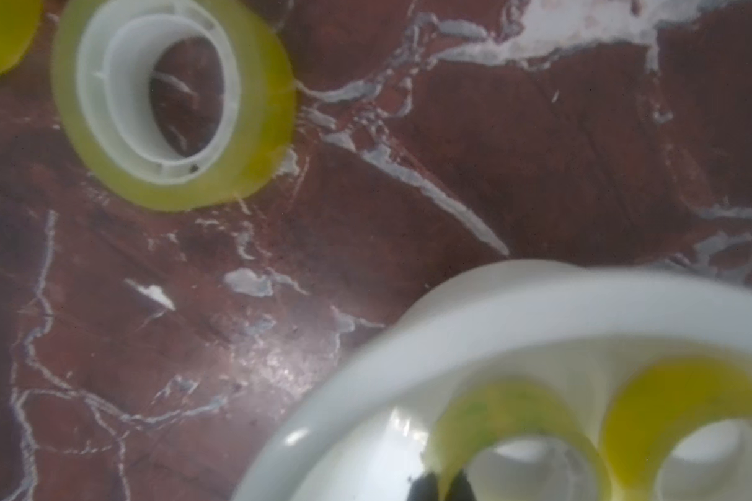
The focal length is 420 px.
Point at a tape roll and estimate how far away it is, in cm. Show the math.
Position in the image: (147, 2)
Opposite edges: (96, 176), (240, 4)
Span in the image = √((240 - 96)² + (176 - 4)²) = 224 px
True span ≈ 4.7 cm
Distance = focal length × true span / span in the image = 420 × 4.7 / 224 = 8.8 cm
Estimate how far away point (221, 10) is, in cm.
8.4
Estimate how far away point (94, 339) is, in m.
0.118
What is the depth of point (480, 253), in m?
0.109
